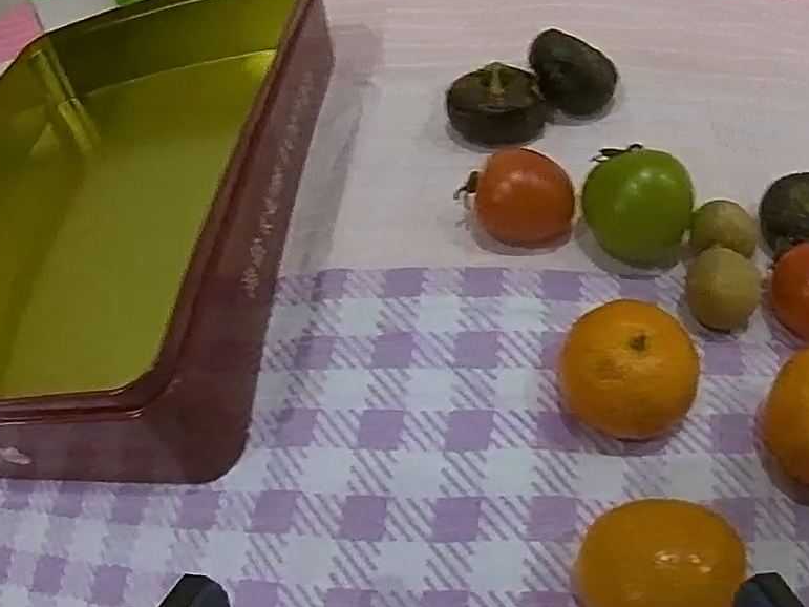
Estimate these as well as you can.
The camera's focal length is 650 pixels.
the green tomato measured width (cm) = 4
